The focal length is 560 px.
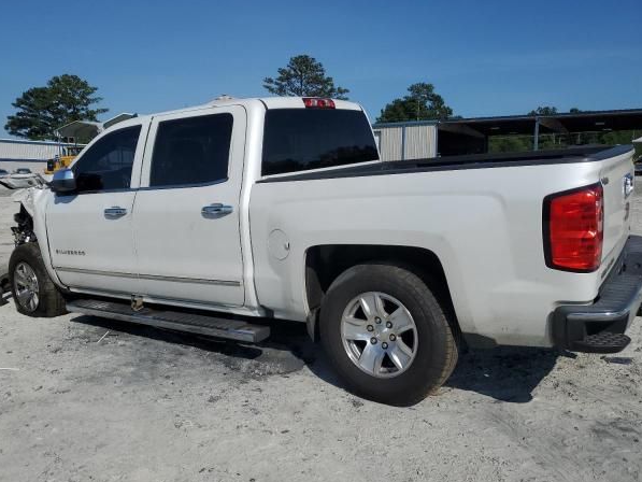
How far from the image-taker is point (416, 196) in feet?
9.97

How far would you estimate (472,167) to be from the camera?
9.57 feet

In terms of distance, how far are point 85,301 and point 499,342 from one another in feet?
11.9

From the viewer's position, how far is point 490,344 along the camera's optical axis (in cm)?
306

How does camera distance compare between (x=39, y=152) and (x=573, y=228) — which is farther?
(x=39, y=152)

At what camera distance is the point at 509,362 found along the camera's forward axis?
4.05 meters

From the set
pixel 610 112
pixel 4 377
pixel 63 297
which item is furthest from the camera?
pixel 610 112

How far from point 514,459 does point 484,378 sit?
41.5 inches

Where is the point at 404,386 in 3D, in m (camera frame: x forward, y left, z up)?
(3.25, -0.49, -0.85)

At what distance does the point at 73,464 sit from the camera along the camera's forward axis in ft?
9.37

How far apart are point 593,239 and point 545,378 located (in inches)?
54.6

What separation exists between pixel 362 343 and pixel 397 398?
0.39 m

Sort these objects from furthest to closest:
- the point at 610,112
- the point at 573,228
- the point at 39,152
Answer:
the point at 39,152 → the point at 610,112 → the point at 573,228

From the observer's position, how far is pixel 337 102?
480 cm

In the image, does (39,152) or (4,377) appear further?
(39,152)

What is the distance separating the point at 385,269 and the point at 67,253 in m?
3.12

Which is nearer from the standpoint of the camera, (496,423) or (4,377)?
(496,423)

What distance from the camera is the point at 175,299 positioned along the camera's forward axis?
4.36m

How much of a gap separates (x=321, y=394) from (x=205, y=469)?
40.6 inches

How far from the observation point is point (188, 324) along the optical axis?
4109 millimetres

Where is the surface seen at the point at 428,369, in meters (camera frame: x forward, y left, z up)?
(3.15, -0.61, -0.72)

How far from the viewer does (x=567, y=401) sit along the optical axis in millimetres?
3360

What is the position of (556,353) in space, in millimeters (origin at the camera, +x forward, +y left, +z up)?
(4110, -1733, -827)
